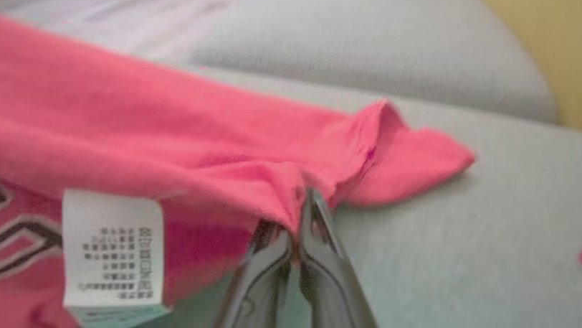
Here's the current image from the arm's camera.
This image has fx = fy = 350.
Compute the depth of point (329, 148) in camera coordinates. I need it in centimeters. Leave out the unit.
21.7
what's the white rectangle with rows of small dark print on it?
it's a label attached to the pink garment.
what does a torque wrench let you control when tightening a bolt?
how much torque is applied
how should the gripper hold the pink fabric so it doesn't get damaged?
pinch gently, don't yank
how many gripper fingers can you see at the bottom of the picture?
two
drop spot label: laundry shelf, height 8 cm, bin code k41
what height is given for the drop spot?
8 cm
